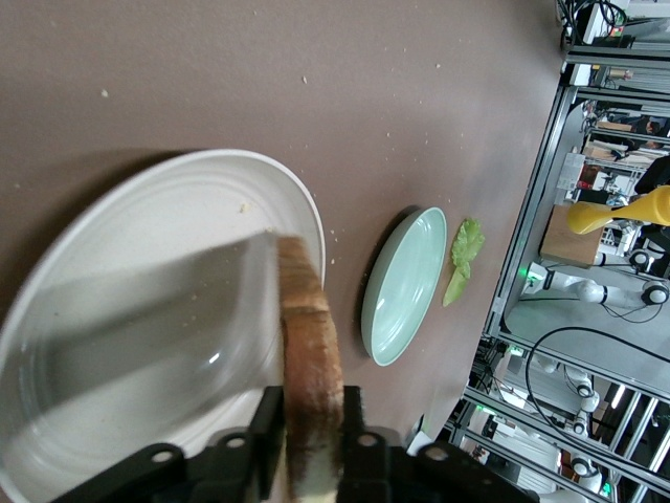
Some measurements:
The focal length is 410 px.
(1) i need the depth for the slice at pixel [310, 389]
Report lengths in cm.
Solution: About 13.8 cm
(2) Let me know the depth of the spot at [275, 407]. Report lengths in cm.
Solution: About 14.4 cm
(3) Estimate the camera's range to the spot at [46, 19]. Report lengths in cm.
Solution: About 13.8 cm
